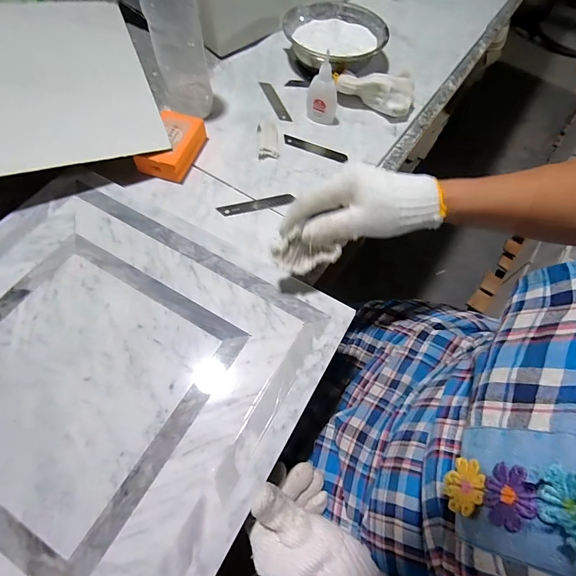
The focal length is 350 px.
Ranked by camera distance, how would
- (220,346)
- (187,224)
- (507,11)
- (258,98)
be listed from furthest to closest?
(507,11) > (258,98) > (187,224) > (220,346)

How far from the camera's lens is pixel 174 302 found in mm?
371

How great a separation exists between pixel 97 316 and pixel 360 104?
19.00 inches

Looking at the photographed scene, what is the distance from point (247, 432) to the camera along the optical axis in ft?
1.037

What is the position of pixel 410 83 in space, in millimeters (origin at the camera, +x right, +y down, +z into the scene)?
(187, -311, 534)

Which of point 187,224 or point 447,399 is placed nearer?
point 447,399

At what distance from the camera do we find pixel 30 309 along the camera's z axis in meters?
0.362

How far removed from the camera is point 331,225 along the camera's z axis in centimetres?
33.0

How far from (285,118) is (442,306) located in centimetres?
36.0

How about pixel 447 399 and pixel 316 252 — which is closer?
pixel 447 399

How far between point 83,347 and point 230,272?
16.2cm

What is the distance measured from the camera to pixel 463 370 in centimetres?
27.1

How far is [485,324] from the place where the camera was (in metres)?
0.421

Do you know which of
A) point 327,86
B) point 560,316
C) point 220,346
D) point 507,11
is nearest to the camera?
point 560,316

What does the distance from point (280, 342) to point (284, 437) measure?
0.287 ft

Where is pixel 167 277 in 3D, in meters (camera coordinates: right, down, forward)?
(-0.131, -0.012, 0.384)

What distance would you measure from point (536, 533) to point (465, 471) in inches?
1.57

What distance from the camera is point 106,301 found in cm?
37.0

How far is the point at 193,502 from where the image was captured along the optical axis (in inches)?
11.38

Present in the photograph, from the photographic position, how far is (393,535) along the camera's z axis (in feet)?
0.948

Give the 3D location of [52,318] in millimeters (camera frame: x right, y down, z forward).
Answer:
(-239, 30, 359)

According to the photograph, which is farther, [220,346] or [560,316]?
[220,346]

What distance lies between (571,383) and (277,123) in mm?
486
